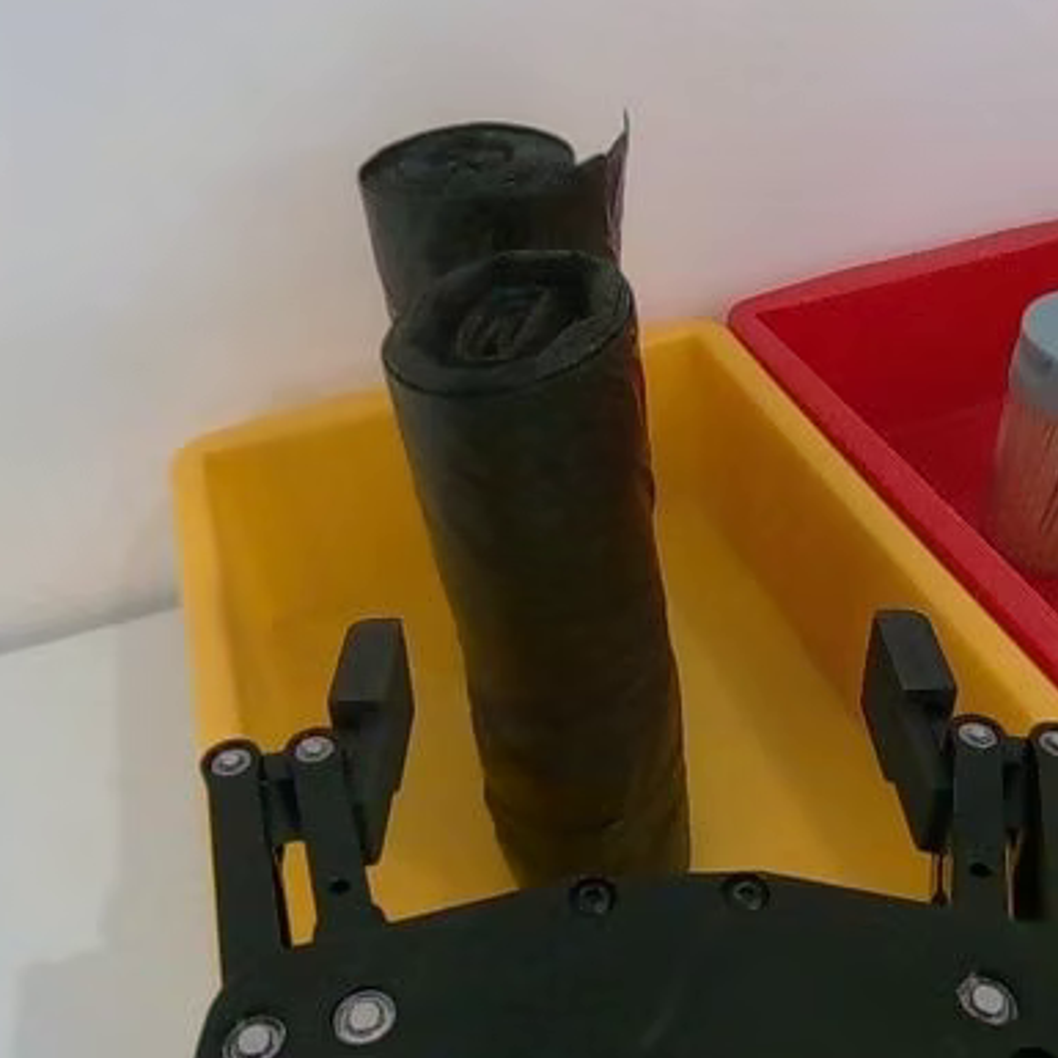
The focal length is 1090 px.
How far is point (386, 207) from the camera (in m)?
0.248
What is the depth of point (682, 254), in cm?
39.3
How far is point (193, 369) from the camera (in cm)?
34.7
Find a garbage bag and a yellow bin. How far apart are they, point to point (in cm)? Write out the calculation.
Garbage bag: pixel (542, 564), depth ≈ 21.5 cm
Yellow bin: pixel (240, 468), depth ≈ 35.1 cm
Difference across the image ≈ 11.2 cm
Depth difference = 35.1 − 21.5 = 13.6 cm
Straight-line distance = √(difference across the image² + depth difference²) = √(11.2² + 13.6²) = 17.6 cm
